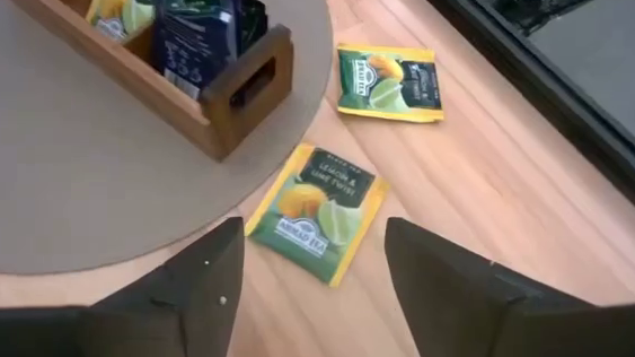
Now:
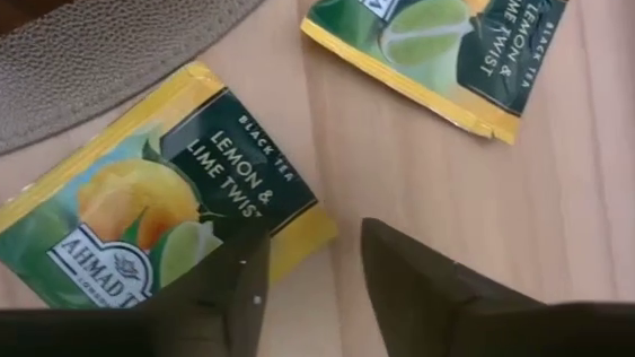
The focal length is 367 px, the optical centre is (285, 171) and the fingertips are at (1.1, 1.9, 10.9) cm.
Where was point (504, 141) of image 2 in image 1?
[440, 119]
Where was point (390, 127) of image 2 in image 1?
[391, 134]
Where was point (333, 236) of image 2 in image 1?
[391, 185]
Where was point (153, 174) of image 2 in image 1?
[303, 188]
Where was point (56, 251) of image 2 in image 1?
[277, 228]
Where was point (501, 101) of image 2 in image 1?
[430, 106]
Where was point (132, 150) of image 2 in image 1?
[290, 182]
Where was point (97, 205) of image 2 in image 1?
[285, 206]
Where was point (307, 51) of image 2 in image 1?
[342, 119]
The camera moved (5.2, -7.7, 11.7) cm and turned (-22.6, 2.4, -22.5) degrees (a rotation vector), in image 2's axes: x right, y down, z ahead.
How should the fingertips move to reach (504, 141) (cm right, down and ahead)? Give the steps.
Same point in image 1: (440, 119)
Lens distortion: small
Without the rotation = (440, 119) rotated by (22.6, -2.4, 22.5) degrees = (476, 32)
Shift in y = 32 - 141 = -109 px
Pixels from centre = 32 - 171 = -139 px
Depth = (focal length · move down - pixels from centre · move ahead) / shift = (367 · (-7.7) - (-139) · 11.7) / (-109) = (-2825.9 - (-1626.3)) / (-109) = -1199.6 / (-109) = 11.0 cm
Right of the camera = (x - centre x) · depth / focal length = (504 - 285) · 11.0 / 367 = 6.6 cm
Down from the camera = (y - centre y) · depth / focal length = (141 - 171) · 11.0 / 367 = -0.9 cm
Offset = (right, down, depth) - fingertips = (6.6, -0.9, 11.0) - (1.1, 1.9, 10.9) = (5.5, -2.8, 0.1) cm
Would the fingertips close on that exact spot? no
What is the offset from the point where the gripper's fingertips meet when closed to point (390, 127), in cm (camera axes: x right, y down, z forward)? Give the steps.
Same point in image 1: (391, 134)
Lens distortion: small
Without the rotation = (391, 134) rotated by (22.6, -2.4, 22.5) degrees = (421, 26)
Shift in y = 26 - 127 = -101 px
Pixels from centre = 26 - 171 = -145 px
Depth = (focal length · move down - pixels from centre · move ahead) / shift = (367 · (-7.7) - (-145) · 11.7) / (-101) = (-2825.9 - (-1696.5)) / (-101) = -1129.4 / (-101) = 11.2 cm
Right of the camera = (x - centre x) · depth / focal length = (390 - 285) · 11.2 / 367 = 3.2 cm
Down from the camera = (y - centre y) · depth / focal length = (127 - 171) · 11.2 / 367 = -1.3 cm
Offset = (right, down, depth) - fingertips = (3.2, -1.3, 11.2) - (1.1, 1.9, 10.9) = (2.1, -3.2, 0.3) cm
Would the fingertips close on that exact spot? no
